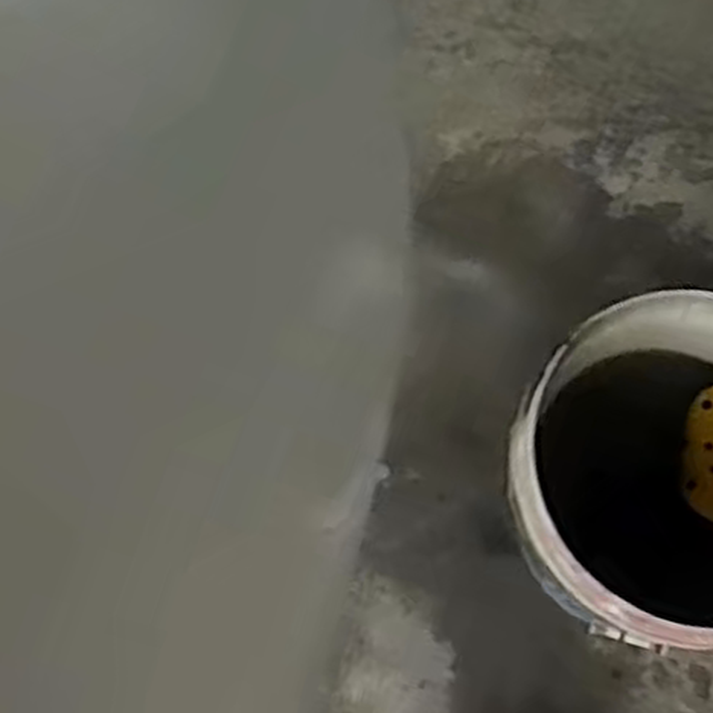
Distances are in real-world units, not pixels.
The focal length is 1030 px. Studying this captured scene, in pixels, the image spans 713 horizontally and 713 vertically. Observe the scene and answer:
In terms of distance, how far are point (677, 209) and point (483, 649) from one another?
0.593m

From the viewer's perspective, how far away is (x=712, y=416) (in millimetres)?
1022

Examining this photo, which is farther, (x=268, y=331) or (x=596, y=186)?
(x=596, y=186)

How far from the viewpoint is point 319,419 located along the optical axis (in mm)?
627

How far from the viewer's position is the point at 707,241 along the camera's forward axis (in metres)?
1.281

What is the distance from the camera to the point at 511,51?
1391 millimetres

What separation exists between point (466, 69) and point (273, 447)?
93.1cm

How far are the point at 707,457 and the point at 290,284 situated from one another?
0.586 metres

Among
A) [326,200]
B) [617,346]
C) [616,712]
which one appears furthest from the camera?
[616,712]

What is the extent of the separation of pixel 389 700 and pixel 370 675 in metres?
0.033

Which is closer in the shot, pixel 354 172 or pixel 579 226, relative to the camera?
pixel 354 172

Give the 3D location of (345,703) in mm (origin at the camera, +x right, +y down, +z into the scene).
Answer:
(-11, 377, 1163)

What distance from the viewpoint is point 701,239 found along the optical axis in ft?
4.211

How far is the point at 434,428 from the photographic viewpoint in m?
1.215

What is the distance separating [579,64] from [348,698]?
85.0 cm

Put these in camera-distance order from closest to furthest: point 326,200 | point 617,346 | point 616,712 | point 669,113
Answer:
point 326,200 → point 617,346 → point 616,712 → point 669,113

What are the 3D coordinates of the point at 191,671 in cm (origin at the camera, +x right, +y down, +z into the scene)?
(-8.9, 17.1, 58.6)

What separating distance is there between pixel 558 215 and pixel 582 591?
601mm

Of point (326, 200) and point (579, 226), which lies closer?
point (326, 200)

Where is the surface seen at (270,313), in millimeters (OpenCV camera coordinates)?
(-50, -26, 606)

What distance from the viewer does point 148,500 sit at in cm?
59.1

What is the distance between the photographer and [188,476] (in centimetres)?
59.6

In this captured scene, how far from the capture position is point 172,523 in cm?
59.1
